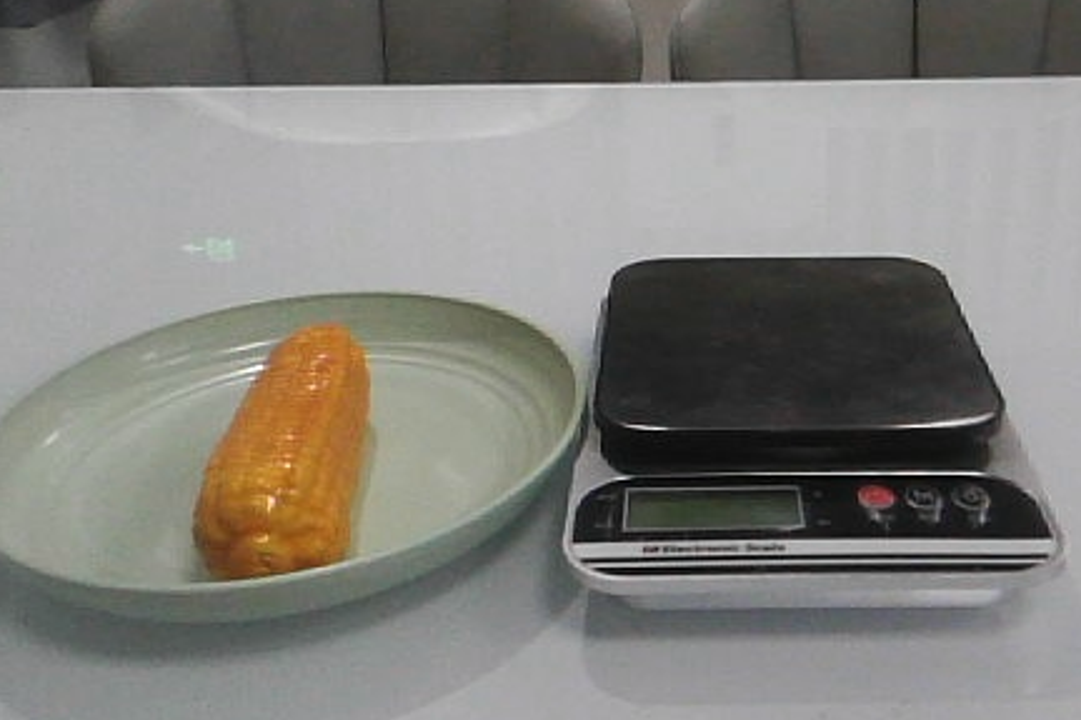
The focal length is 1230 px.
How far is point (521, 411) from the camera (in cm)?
46.4
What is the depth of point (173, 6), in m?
1.119
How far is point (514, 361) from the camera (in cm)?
48.4
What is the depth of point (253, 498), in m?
0.345
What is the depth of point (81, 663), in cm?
35.1
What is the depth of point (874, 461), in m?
0.392
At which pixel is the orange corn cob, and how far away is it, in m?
(284, 478), 0.351 m
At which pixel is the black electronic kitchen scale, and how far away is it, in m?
(791, 431), 0.394 m
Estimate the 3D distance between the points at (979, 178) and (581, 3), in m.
0.521
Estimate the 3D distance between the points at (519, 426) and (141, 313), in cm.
23.2
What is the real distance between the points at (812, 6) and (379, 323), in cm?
79.0
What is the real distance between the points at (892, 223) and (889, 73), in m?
0.580
